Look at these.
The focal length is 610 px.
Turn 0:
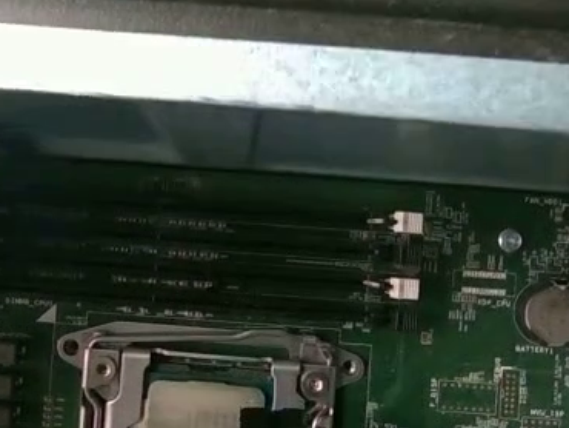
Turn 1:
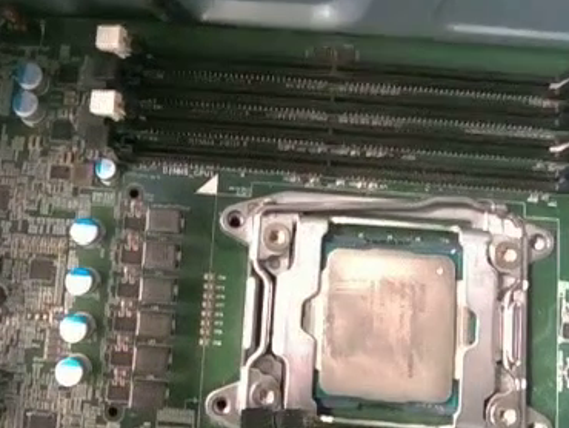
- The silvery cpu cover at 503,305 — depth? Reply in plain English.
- It's 18.7 cm away.
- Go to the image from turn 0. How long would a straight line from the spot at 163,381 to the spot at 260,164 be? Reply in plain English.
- Around 7.7 cm, point to point.
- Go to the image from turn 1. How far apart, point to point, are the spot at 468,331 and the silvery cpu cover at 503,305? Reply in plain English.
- About 1.3 cm apart.
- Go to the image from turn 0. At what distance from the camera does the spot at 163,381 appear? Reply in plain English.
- The depth is 19.7 cm.
